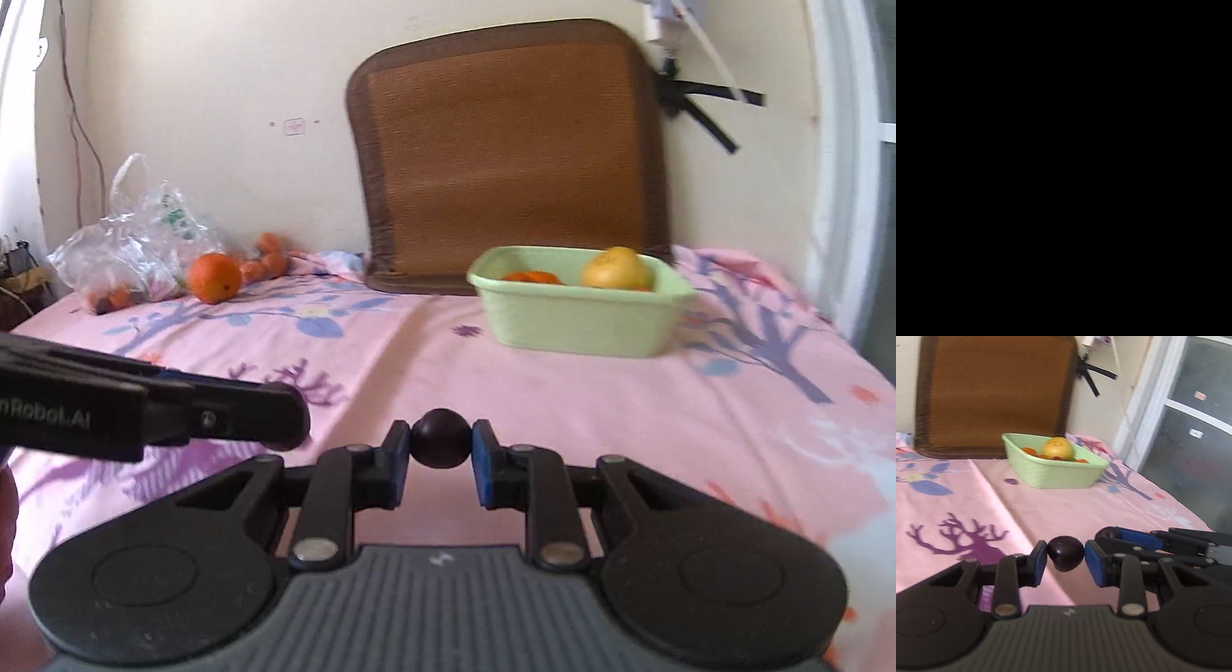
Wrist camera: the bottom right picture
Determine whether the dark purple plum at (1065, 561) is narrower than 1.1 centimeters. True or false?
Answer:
False
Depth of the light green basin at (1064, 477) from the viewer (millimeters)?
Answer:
349 millimeters, roughly.
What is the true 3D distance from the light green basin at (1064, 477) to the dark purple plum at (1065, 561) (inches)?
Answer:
My estimate is 8.8 inches.
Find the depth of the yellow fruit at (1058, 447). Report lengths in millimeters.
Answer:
Looks like 434 millimeters.
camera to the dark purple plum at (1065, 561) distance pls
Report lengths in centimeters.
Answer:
Around 13.9 centimeters.
